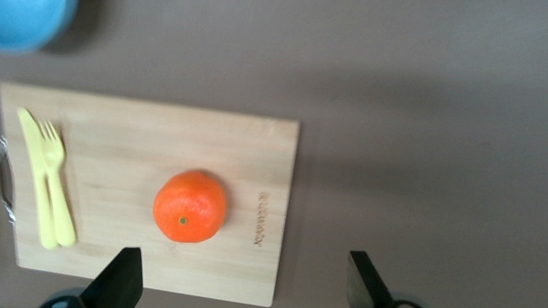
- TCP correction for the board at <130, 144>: 5.6 inches to the left; 1.4 inches up.
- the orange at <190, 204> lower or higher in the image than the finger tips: Higher.
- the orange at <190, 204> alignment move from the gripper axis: 2.6 inches to the left; 0.8 inches down.
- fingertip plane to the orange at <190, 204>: 7.1 inches.
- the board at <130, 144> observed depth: 15.4 inches.
